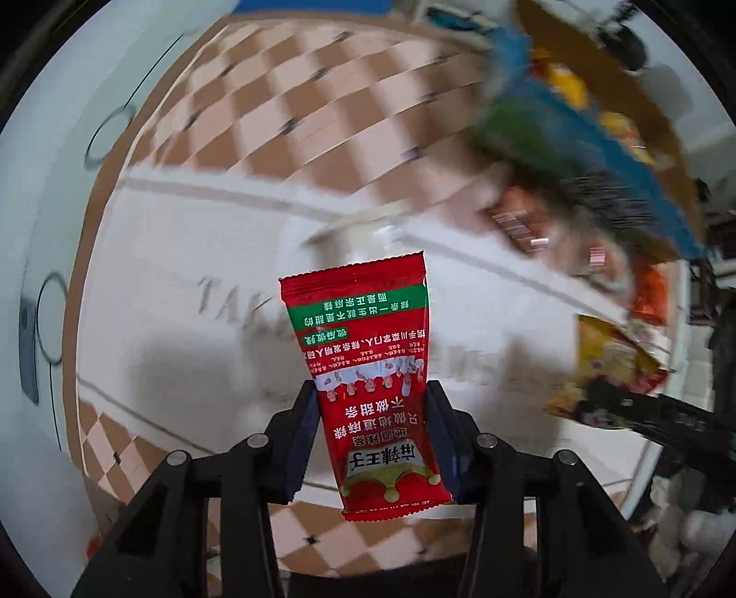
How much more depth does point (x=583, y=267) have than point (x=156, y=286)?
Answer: Approx. 4.0 cm.
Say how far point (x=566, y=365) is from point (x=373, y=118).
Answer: Approx. 29.3 cm.
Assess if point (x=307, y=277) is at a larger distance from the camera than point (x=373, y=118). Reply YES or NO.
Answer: NO.
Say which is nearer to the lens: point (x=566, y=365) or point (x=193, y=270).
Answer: Point (x=193, y=270).
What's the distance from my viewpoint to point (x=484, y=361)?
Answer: Approx. 21.4 cm.
